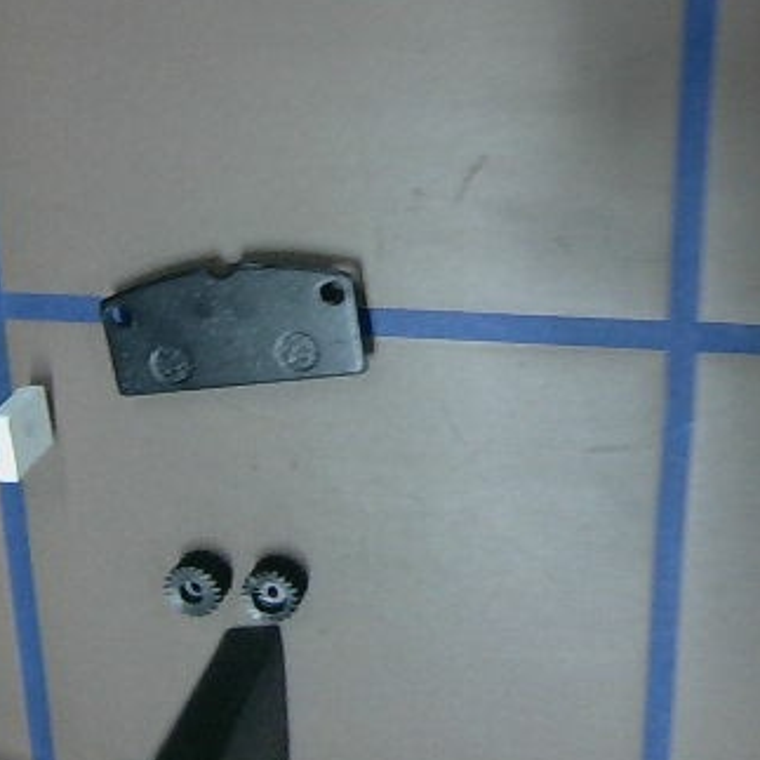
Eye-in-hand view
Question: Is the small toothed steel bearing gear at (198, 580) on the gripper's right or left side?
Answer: The small toothed steel bearing gear at (198, 580)? left.

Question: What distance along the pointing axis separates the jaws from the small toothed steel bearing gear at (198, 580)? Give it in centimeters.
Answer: Roughly 22.2 centimeters ahead of the tips.

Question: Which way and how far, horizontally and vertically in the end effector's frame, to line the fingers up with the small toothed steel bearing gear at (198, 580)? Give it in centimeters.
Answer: You'd move 13.2 centimeters left and 8.5 centimeters down.

